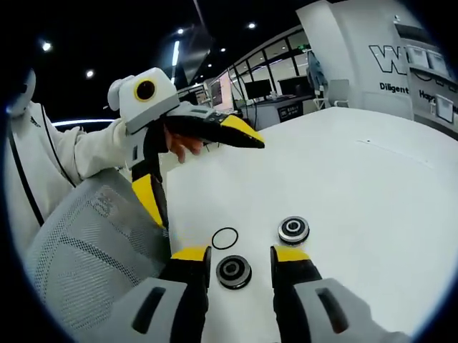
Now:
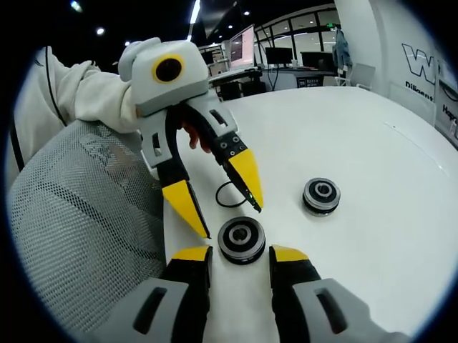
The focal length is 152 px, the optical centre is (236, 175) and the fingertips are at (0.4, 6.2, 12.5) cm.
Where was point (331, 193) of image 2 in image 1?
[300, 227]
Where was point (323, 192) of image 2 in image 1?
[294, 228]
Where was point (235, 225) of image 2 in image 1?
[227, 262]
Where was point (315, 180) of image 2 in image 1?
[286, 219]
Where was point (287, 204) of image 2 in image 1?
[267, 240]
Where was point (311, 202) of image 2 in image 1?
[285, 238]
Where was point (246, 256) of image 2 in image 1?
[236, 283]
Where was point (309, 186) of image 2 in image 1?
[282, 226]
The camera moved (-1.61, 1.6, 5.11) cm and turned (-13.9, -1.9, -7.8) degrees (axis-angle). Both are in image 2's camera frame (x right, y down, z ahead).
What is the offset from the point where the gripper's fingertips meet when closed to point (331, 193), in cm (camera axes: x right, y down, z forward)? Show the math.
In image 1: (300, 227)
Lens distortion: too large to triangulate
Estimated depth ≈ 13.1 cm
Right of the camera ≈ 9.6 cm
Down from the camera ≈ 1.8 cm
From the fingertips = (right, down, depth) − fingertips = (9.6, 1.8, 13.1) − (0.4, 6.2, 12.5) = (9.2, -4.4, 0.6) cm
If I closed now, would that point be between the fingertips? no
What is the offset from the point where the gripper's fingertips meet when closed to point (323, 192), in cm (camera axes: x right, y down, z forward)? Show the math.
In image 1: (294, 228)
Lens distortion: too large to triangulate
Estimated depth ≈ 13.8 cm
Right of the camera ≈ 9.0 cm
Down from the camera ≈ 1.8 cm
From the fingertips = (right, down, depth) − fingertips = (9.0, 1.8, 13.8) − (0.4, 6.2, 12.5) = (8.6, -4.4, 1.3) cm
If I closed now, would that point be between the fingertips? no
